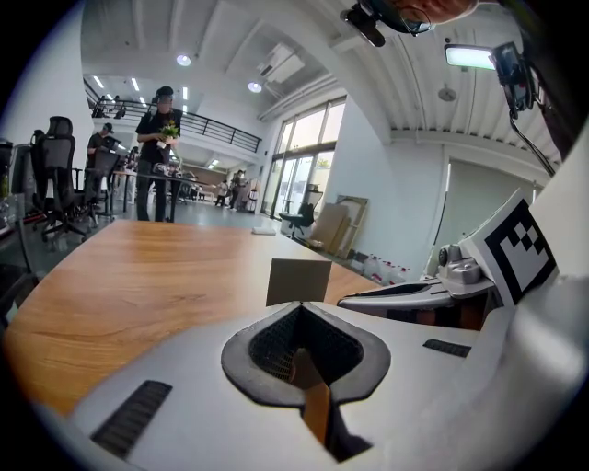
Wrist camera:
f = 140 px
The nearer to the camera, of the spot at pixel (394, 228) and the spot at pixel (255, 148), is the spot at pixel (394, 228).
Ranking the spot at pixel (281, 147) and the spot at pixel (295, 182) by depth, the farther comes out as the spot at pixel (281, 147).
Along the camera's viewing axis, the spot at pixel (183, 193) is 3.82 m out.
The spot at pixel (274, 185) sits 4.92 m from the camera.
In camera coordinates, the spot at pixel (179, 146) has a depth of 4.14 m.
